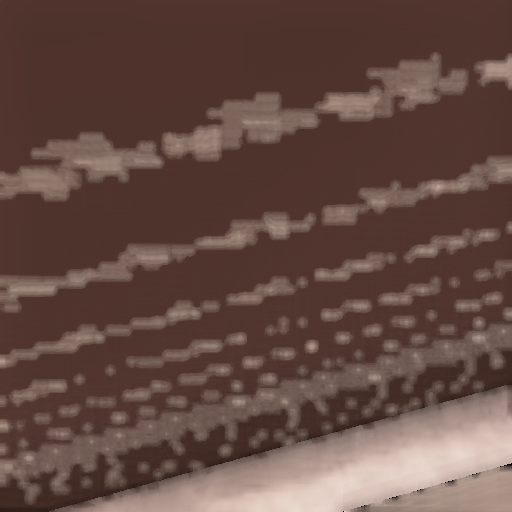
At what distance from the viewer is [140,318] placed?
0.123 metres

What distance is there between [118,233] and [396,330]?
0.160m

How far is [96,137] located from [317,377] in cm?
20.7

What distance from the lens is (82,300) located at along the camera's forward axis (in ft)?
0.352

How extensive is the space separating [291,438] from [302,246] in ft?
1.225

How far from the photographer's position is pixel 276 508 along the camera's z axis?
0.416m

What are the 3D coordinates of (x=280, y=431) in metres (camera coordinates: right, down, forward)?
(0.025, 0.178, 0.362)

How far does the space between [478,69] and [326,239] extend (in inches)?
2.18

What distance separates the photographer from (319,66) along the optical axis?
0.066 m

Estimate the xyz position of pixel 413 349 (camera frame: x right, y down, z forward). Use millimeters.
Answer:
(102, 61, 232)

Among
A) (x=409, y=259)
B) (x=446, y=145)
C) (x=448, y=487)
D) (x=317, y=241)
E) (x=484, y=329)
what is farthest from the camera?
(x=448, y=487)

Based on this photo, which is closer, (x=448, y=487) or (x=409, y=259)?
(x=409, y=259)

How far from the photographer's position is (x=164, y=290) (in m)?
0.113

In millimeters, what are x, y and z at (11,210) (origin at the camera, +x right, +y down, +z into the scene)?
(-52, -10, 76)

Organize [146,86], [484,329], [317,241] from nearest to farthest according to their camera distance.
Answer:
[146,86]
[317,241]
[484,329]

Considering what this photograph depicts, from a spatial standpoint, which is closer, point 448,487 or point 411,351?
point 411,351

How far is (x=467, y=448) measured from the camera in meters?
0.430

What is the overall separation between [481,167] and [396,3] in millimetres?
59

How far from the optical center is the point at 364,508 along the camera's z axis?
353 mm

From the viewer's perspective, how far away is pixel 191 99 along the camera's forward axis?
0.215 ft

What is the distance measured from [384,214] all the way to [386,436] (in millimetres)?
433

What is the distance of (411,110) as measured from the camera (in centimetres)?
7.9
